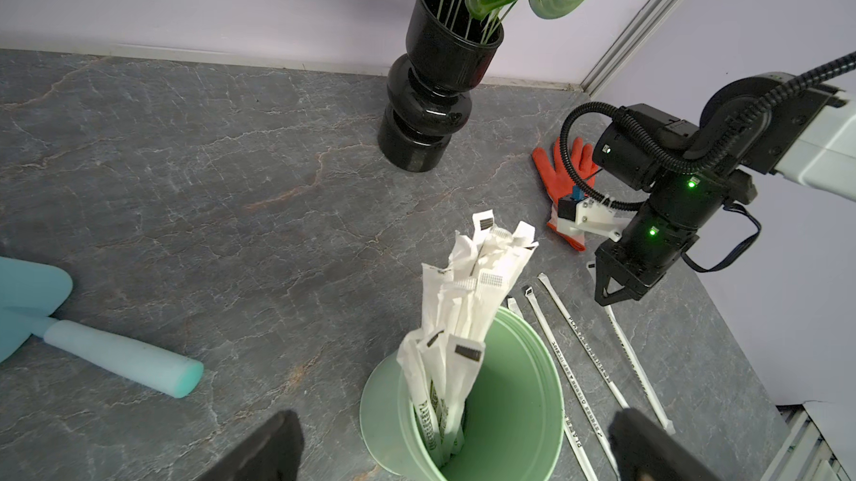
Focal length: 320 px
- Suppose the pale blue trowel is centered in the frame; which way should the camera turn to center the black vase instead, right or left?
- Right.
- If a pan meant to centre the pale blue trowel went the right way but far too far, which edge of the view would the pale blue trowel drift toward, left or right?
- Right.
